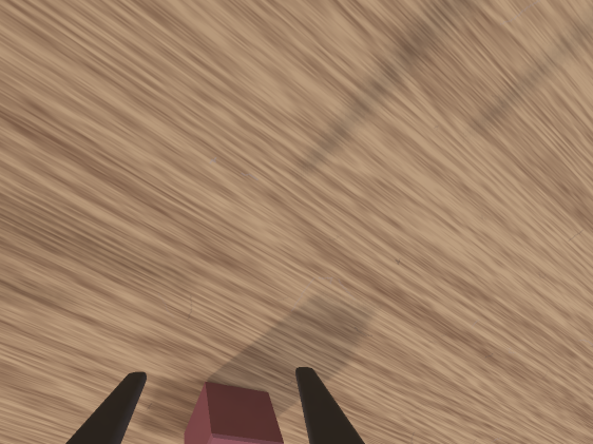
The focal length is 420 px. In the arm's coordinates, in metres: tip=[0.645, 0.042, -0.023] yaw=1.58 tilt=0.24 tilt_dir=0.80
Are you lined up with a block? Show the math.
Block: pixel (231, 439)
Going straight down, the gripper lands at: (208, 302)
Error right in the image ≈ 0.004 m
Error up in the image ≈ -0.043 m
Image right, in the arm's axes = (cos(yaw), sin(yaw)) = (cos(1.58), sin(1.58)) = (-0.009, 1.000)
Image up, in the arm's axes = (-sin(yaw), cos(yaw)) = (-1.000, -0.009)
Move = error right × image right + error up × image up = 0.004 × (-0.009, 1.000) + (-0.043) × (-1.000, -0.009) = (0.043, 0.004) m
Goal = tip + move = (0.645, 0.042) + (0.043, 0.004) = (0.688, 0.046) m
Distance to move = √(0.043² + 0.004²) = 0.043 m
Lined up (within 0.02 m)? 0.043 ≥ 0.02, so no
